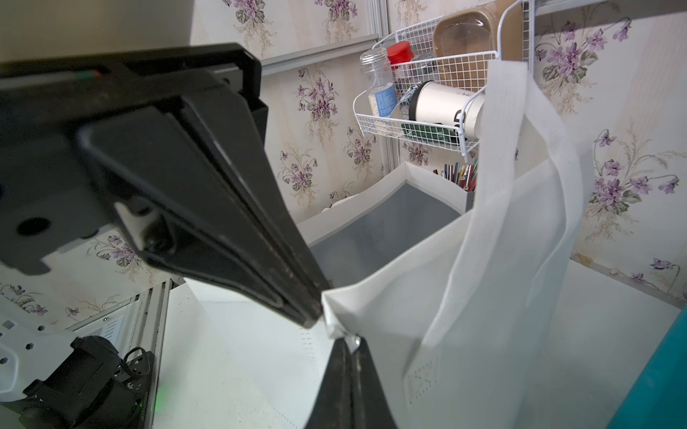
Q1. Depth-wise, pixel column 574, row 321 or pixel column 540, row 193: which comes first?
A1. In the comparison between pixel column 574, row 321 and pixel column 540, row 193, the closer to the camera is pixel column 540, row 193.

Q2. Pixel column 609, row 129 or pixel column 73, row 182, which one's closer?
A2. Between pixel column 609, row 129 and pixel column 73, row 182, the nearer to the camera turns out to be pixel column 73, row 182.

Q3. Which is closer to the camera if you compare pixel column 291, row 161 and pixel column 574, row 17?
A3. Of pixel column 291, row 161 and pixel column 574, row 17, nearest the camera position is pixel column 574, row 17.

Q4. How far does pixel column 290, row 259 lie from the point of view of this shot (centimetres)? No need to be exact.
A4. The z-distance from the camera to pixel column 290, row 259 is 8 cm.

